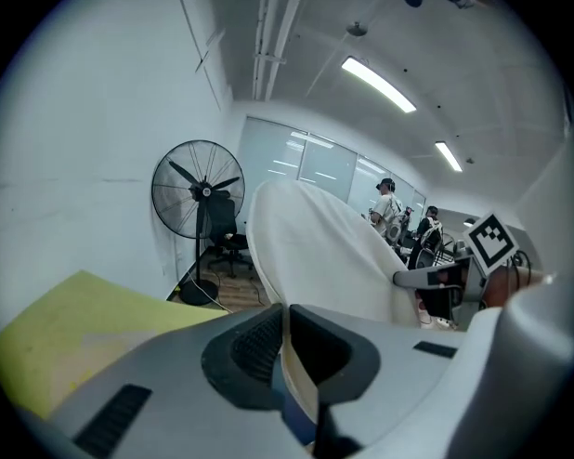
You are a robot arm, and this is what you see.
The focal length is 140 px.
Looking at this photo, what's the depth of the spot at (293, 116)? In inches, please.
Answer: 94.6 in
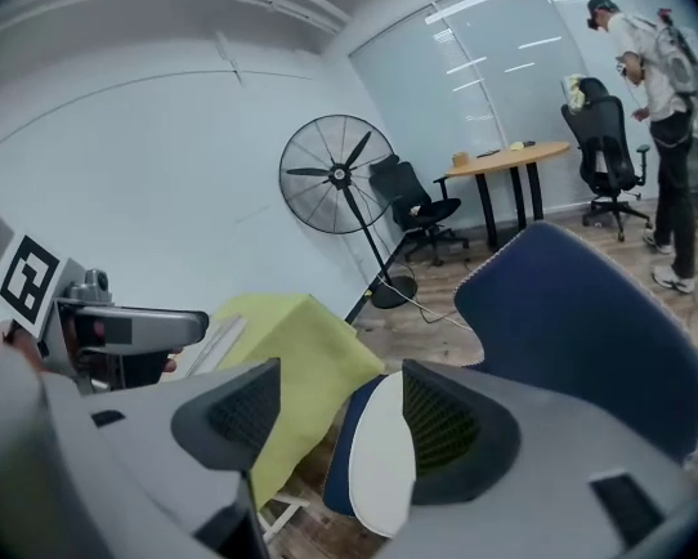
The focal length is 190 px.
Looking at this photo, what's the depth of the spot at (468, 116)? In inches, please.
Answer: 60.8 in
